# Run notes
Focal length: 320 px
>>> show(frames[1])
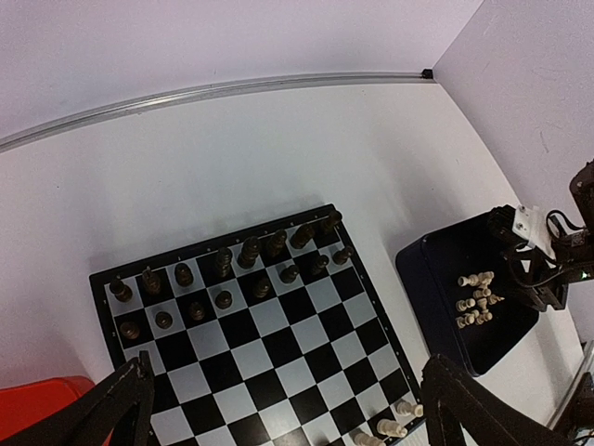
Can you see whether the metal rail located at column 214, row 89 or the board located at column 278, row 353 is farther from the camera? the metal rail
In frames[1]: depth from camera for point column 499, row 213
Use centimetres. 29.0 cm
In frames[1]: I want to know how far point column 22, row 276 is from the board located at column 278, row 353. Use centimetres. 28.3 cm
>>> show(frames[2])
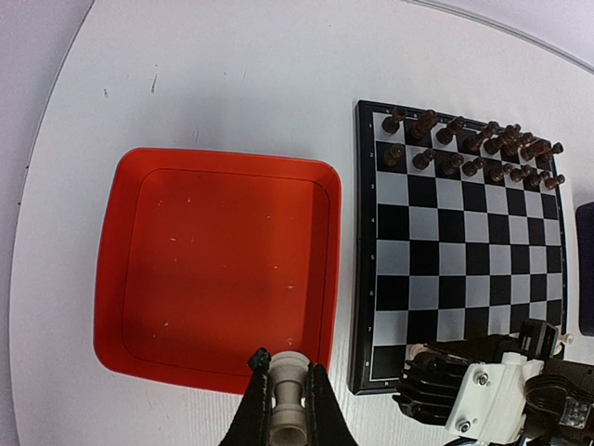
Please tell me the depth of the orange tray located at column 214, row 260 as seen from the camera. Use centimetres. 27.7 cm
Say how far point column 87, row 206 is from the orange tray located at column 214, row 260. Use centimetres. 15.0 cm
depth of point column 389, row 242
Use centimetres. 27.4 cm
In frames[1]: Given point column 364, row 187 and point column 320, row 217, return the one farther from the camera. point column 364, row 187
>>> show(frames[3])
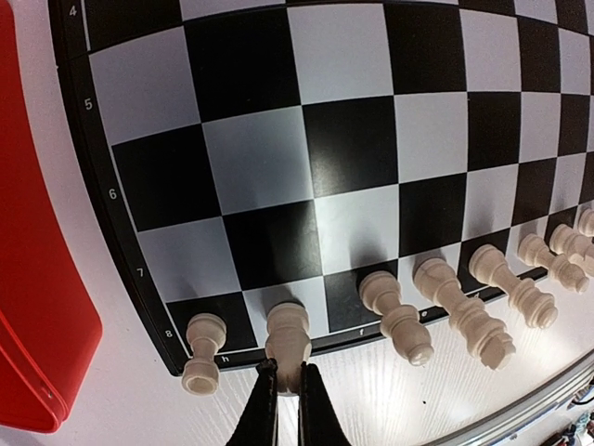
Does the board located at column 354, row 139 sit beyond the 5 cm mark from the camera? yes
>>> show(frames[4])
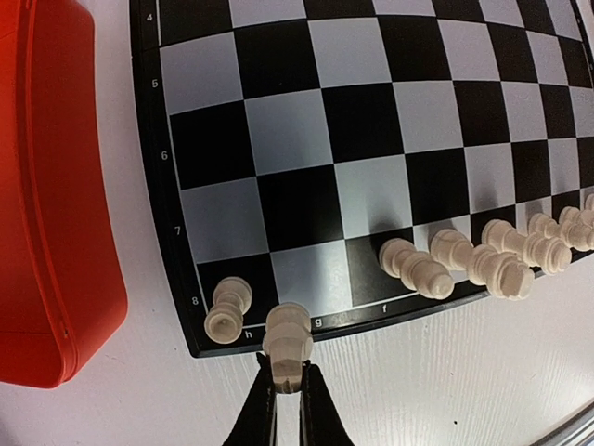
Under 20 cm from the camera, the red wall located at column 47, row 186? yes
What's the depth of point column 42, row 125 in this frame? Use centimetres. 8.9 cm
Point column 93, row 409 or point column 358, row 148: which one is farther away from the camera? point column 93, row 409
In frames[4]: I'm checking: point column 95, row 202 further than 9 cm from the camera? yes
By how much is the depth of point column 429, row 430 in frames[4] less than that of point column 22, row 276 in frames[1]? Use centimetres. 7.9 cm
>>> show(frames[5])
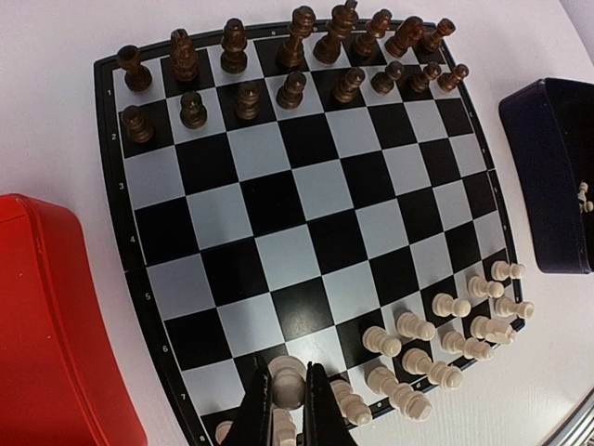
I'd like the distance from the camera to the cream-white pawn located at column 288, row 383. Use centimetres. 8.9 cm
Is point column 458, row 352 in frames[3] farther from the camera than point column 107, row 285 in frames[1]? no
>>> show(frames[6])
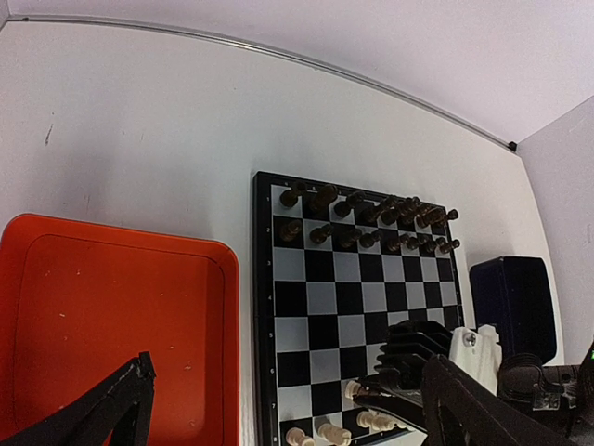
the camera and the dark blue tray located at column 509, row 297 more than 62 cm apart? no
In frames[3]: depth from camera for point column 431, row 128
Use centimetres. 10.2 cm
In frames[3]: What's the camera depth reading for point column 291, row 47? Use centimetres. 8.7 cm
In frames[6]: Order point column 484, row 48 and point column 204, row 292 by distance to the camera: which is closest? point column 204, row 292
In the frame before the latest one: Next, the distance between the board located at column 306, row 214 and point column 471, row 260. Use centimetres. 13.1 cm
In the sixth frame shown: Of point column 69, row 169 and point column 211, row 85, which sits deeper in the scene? point column 211, row 85
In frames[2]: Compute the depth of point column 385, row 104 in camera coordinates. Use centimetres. 30.4 cm
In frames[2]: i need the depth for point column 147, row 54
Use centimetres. 32.3 cm
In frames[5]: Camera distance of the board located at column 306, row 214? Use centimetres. 18.4 cm
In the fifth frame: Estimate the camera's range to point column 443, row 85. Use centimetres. 21.5 cm
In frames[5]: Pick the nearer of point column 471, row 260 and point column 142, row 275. point column 142, row 275
